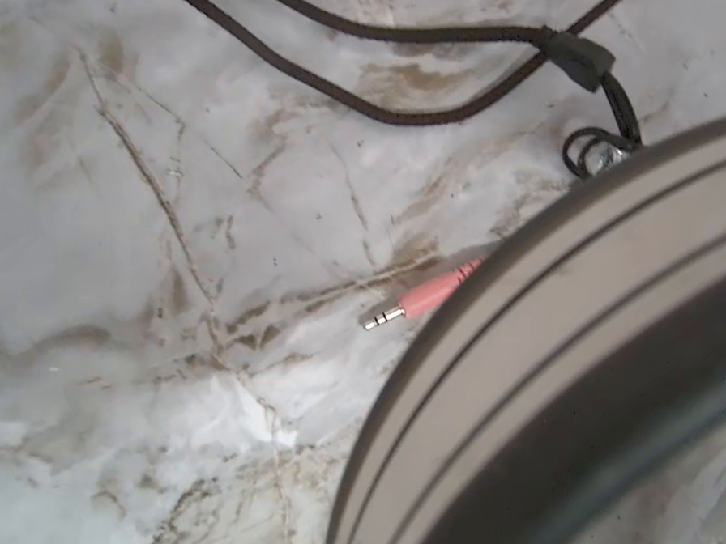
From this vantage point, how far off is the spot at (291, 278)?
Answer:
around 0.188 m
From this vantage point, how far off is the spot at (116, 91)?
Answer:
around 0.185 m
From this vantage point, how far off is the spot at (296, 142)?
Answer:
around 0.192 m
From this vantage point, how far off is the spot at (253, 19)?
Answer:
around 0.194 m
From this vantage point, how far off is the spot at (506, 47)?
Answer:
around 0.207 m
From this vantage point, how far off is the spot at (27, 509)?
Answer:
around 0.170 m
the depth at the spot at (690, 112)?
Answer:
around 0.215 m
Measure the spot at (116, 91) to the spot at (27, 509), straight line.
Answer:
around 0.130 m
